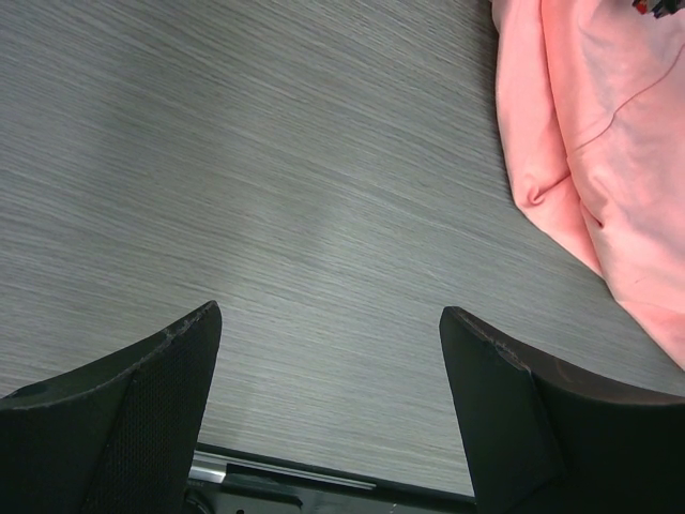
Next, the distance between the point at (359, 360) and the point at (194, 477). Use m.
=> 0.158
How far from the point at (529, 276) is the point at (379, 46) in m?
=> 0.222
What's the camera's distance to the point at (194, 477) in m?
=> 0.328
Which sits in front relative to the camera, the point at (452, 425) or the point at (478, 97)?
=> point at (478, 97)
